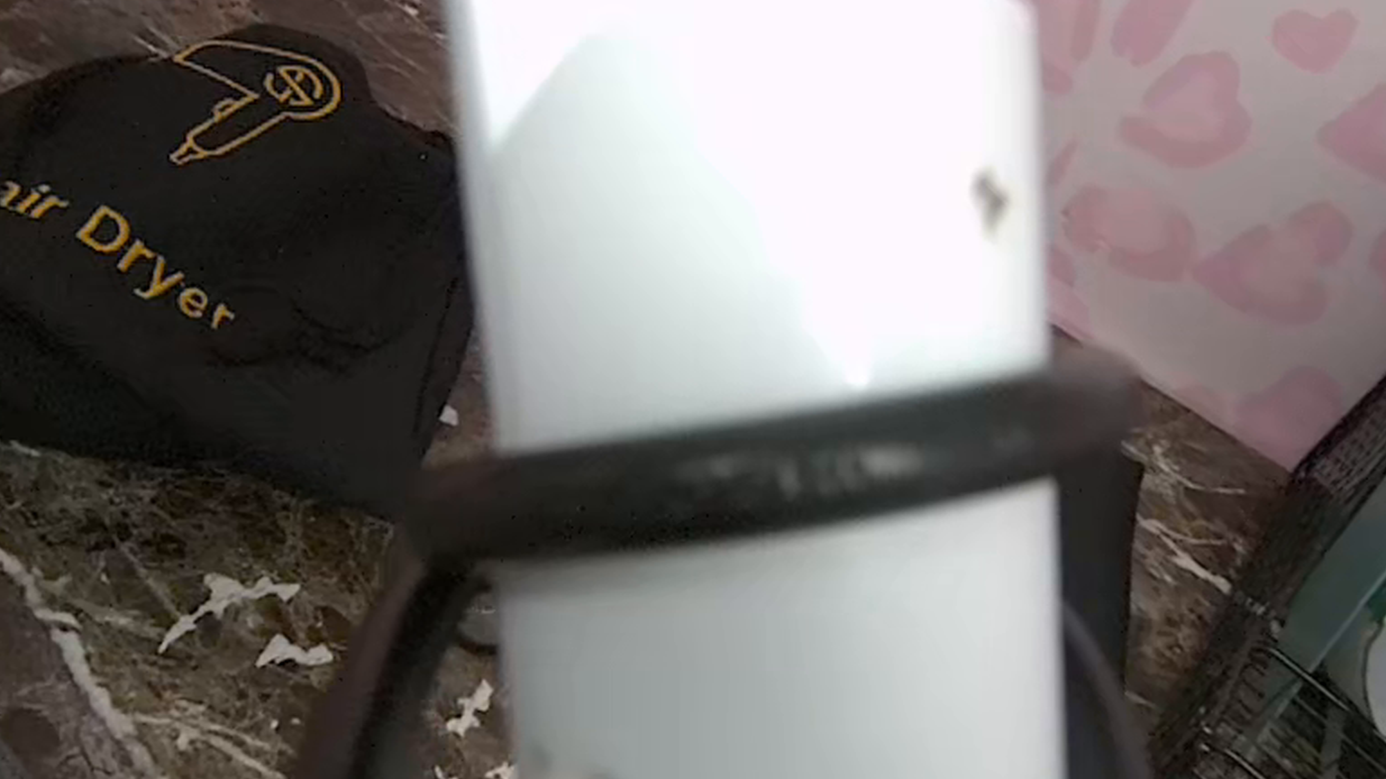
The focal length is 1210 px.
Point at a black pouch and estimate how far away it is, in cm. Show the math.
Position in the image: (154, 265)
Opposite edges: (57, 447), (133, 58)
Span in pixels = √((133 − 57)² + (447 − 58)²) = 396 px
True span ≈ 12.1 cm
Distance = focal length × true span / span in pixels = 1210 × 12.1 / 396 = 37.0 cm
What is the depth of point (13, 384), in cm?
34.8
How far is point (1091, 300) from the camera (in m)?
0.716
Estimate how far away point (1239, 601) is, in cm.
58.1
